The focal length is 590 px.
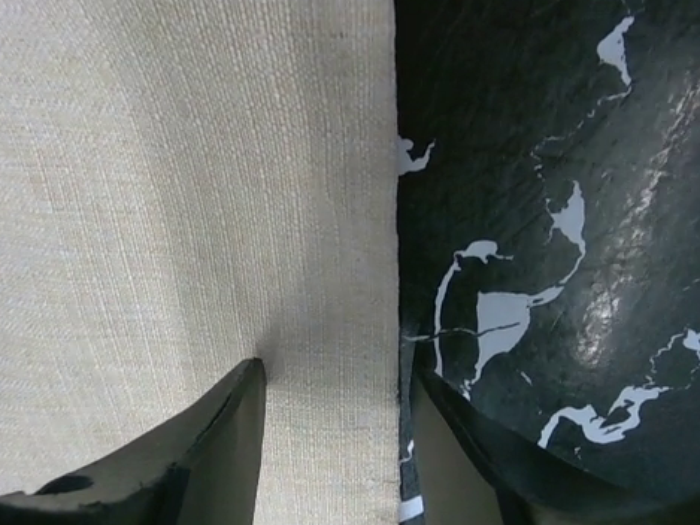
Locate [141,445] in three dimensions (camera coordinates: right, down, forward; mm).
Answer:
(-34, 30, 92)

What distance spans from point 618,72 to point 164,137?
0.09 m

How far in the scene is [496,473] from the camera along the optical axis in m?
0.08

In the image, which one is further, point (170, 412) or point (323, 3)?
point (170, 412)

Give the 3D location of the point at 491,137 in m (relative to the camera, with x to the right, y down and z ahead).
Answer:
(0.029, -0.025, 0.123)

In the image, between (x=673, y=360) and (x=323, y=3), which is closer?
(x=323, y=3)

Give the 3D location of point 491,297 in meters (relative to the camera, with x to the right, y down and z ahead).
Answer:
(0.034, 0.008, 0.139)

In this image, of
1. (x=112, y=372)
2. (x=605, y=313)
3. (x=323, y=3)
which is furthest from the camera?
(x=112, y=372)

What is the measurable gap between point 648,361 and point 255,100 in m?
0.11

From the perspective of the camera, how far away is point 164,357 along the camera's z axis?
156mm

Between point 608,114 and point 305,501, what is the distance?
0.14 m

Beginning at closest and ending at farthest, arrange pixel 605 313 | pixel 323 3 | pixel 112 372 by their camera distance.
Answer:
pixel 323 3
pixel 605 313
pixel 112 372

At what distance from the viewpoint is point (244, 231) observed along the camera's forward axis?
13.7 cm

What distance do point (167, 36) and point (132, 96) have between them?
15 millimetres

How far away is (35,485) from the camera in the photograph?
185 millimetres

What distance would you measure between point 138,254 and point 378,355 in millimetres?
65

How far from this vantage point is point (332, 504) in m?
0.17

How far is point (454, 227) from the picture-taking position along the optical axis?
0.433 ft

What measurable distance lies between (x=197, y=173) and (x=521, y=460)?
0.295 ft

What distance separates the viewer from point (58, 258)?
14.5 cm

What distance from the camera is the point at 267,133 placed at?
126mm

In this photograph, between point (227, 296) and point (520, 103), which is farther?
point (227, 296)

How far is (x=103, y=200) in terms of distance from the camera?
0.449 feet
